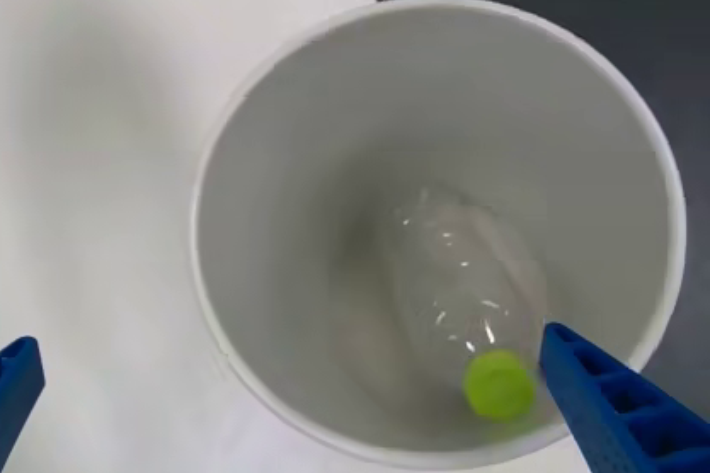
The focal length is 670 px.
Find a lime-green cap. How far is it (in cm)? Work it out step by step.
Pixel: (501, 383)
Edge pixels: (463, 384), (533, 384)
Apparent size = 533 - 463 = 70 px
Actual size ~ 3.0 cm
Distance = focal length * actual size / apparent size = 670 * 3.0 / 70 = 28.7 cm
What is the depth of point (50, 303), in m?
0.57
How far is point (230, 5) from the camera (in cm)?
64.4
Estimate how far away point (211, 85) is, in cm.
61.4
